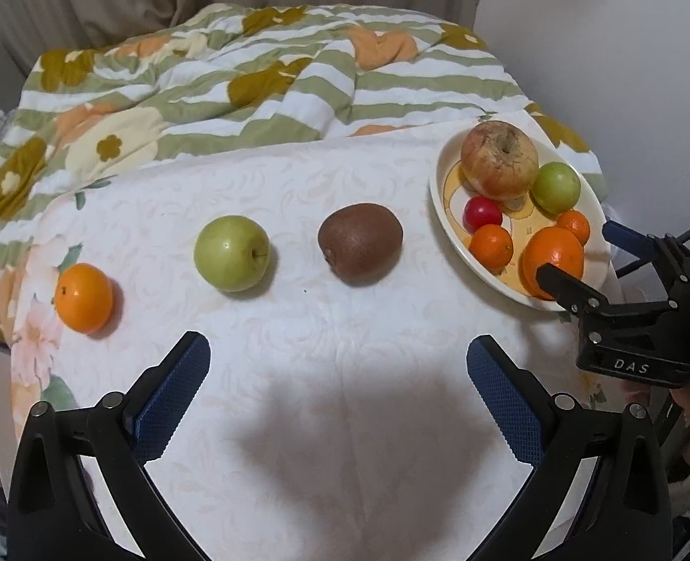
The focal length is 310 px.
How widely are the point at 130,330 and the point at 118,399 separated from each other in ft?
0.597

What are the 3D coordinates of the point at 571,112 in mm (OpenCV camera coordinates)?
(675, -469, 614)

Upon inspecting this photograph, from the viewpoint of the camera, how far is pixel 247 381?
20.1 cm

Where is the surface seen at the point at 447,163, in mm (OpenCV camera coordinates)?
(97, -106, 259)

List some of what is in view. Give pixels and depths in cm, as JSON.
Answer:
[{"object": "striped flowered quilt", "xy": [262, 77], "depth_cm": 54.7}, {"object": "kiwi", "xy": [360, 243], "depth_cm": 20.4}, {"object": "white cloth", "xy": [332, 392], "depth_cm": 20.2}, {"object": "green apple", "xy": [231, 253], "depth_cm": 18.8}, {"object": "small orange", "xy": [83, 298], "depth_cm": 17.3}, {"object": "plate", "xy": [447, 222], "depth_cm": 21.4}]

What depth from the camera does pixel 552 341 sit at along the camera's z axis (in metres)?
0.217

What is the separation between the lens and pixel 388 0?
0.891 metres

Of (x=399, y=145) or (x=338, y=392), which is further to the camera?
(x=399, y=145)

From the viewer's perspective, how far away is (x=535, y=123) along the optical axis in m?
0.305

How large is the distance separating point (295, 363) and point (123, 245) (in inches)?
7.72

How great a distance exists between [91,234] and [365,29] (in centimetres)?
84.6

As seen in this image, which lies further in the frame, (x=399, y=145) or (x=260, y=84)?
(x=260, y=84)

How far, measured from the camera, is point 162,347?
0.672 feet

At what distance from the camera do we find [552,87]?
648 millimetres

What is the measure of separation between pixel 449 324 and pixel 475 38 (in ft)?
3.555

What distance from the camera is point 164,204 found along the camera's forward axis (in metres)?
0.251

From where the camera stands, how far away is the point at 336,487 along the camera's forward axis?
6.92 inches

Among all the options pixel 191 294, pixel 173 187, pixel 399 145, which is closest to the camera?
pixel 191 294
